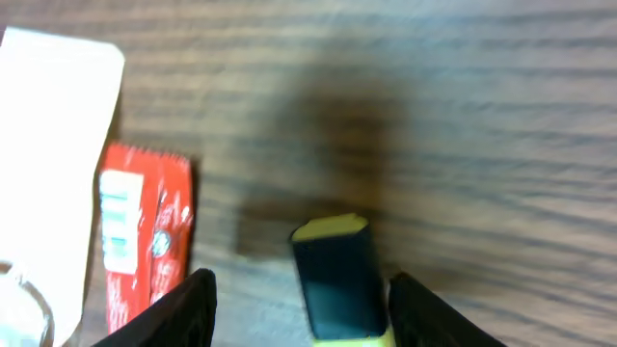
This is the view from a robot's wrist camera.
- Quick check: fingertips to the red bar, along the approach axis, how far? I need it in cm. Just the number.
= 1.4
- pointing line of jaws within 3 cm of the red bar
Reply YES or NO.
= NO.
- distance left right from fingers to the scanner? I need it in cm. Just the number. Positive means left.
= -0.9
